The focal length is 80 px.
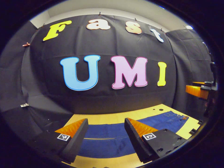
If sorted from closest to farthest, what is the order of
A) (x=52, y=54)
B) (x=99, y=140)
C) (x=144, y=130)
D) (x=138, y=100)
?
(x=144, y=130), (x=99, y=140), (x=52, y=54), (x=138, y=100)

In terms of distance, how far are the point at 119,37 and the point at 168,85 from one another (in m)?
0.89

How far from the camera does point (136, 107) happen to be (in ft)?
2.54

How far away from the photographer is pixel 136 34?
0.63 meters

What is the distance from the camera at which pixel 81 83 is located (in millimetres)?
594

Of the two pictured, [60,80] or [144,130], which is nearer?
[144,130]

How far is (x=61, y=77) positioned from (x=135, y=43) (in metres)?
0.80

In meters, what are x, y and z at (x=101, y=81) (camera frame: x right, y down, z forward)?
(-0.086, -0.019, 0.631)

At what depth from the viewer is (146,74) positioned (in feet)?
2.27

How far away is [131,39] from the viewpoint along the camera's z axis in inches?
24.54

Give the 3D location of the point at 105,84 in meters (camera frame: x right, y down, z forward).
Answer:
(-0.053, 0.001, 0.642)

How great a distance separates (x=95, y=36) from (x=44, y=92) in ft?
2.71

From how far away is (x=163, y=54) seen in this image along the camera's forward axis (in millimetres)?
707

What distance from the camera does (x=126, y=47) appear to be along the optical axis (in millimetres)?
621

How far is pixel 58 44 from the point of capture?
1.613 feet

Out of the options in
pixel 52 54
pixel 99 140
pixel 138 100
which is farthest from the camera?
pixel 138 100

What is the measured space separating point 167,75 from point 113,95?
29.49 inches

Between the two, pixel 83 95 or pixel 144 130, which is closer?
pixel 144 130

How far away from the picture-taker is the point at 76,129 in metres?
0.09

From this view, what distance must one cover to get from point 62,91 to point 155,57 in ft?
3.38

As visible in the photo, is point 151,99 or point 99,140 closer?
point 99,140

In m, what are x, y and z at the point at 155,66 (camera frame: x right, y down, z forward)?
(0.482, -0.218, 0.698)

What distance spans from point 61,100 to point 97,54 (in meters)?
0.64
